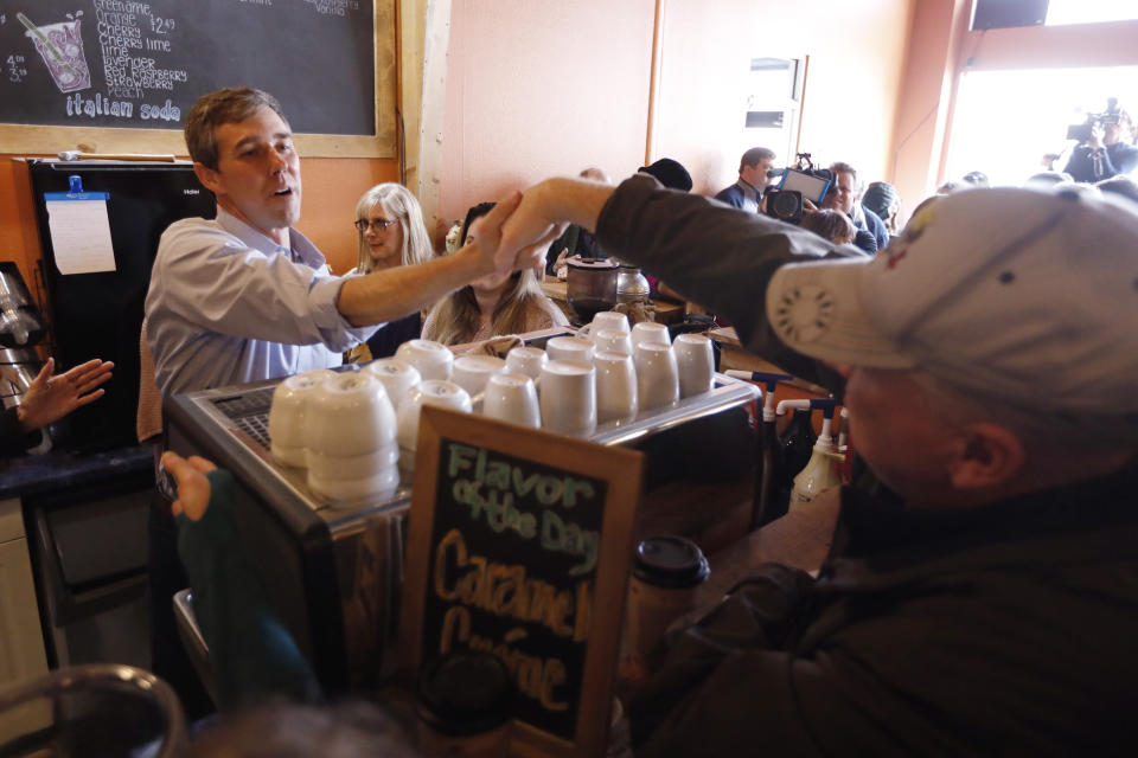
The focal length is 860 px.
Operator: How wide is the video camera seen at (797, 190) from the gripper's point of view? Tell me briefly.
Robot: Looks like 0.25 metres.
Operator: Find the real distance, not the image one, between the black plastic lid seen at (465, 693) and the video camera seen at (797, 190). Tell me briefly.
Robot: Around 4.04 metres, point to point.
Operator: how wide the black plastic lid seen at (465, 693) is? Tell me briefly.
Robot: 0.09 metres
